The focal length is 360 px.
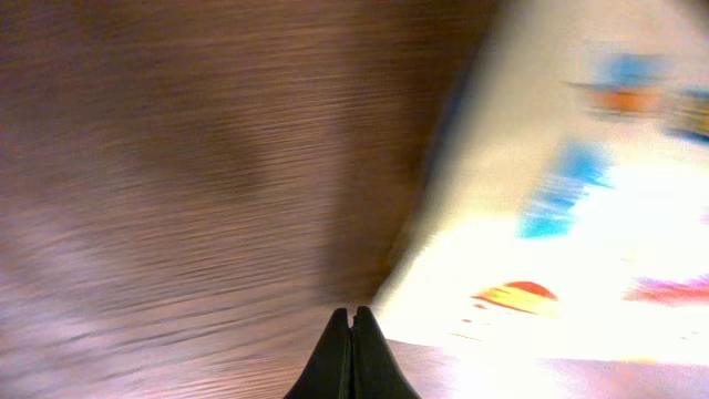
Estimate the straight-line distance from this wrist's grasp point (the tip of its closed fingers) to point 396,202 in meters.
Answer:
0.048

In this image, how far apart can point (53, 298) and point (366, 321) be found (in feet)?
0.351

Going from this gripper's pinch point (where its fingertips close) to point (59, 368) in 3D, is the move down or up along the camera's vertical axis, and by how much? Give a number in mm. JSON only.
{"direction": "down", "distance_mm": 27}

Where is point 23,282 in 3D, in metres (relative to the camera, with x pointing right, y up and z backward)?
(-0.106, -0.026, -0.113)

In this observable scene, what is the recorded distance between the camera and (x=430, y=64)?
4.30 inches

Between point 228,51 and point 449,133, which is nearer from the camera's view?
point 228,51

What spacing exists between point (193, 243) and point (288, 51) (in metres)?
0.069

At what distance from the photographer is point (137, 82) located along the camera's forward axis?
96mm

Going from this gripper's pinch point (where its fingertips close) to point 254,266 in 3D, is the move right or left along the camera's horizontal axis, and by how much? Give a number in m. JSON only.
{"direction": "left", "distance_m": 0.035}

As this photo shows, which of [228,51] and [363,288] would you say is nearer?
[228,51]

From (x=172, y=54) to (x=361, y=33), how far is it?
5.2 centimetres

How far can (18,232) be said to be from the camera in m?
0.107

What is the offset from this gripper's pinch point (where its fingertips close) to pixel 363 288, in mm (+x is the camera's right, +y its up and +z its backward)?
(4, -1, -44)

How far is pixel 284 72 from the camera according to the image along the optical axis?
102 millimetres

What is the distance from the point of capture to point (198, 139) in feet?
0.346

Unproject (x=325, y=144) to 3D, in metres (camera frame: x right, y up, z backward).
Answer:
(-0.010, 0.017, -0.113)

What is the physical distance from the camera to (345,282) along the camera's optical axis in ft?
0.448

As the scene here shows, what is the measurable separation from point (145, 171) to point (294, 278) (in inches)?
2.38

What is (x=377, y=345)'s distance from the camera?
0.242ft

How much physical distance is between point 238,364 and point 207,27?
12.2 centimetres

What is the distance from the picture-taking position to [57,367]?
0.128 meters

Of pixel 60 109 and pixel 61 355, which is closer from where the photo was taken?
pixel 60 109

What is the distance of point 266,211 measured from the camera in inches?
4.68

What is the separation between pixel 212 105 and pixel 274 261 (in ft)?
0.183

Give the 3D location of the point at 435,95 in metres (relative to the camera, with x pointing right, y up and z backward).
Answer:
(0.025, 0.033, -0.114)
